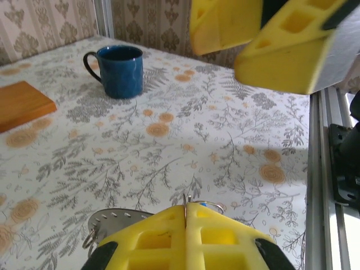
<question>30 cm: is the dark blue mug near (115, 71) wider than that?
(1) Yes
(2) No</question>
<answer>(2)</answer>
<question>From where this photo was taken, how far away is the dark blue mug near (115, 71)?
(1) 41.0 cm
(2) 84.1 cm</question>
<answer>(1)</answer>
